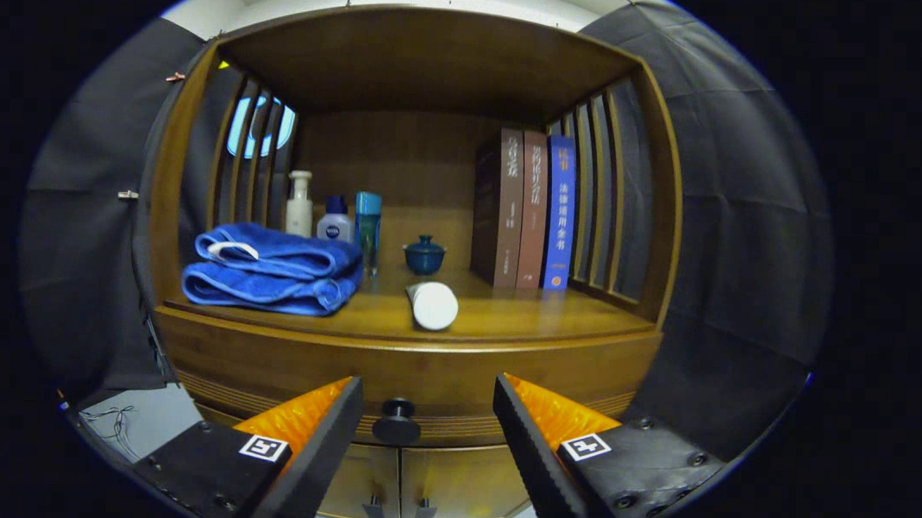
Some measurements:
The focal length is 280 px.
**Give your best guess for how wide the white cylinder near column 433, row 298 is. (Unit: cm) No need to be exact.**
roughly 4 cm

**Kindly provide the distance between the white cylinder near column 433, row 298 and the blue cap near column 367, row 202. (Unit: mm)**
roughly 235 mm

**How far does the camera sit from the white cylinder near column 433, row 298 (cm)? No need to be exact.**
roughly 22 cm

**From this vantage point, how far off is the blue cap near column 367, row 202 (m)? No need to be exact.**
roughly 0.39 m

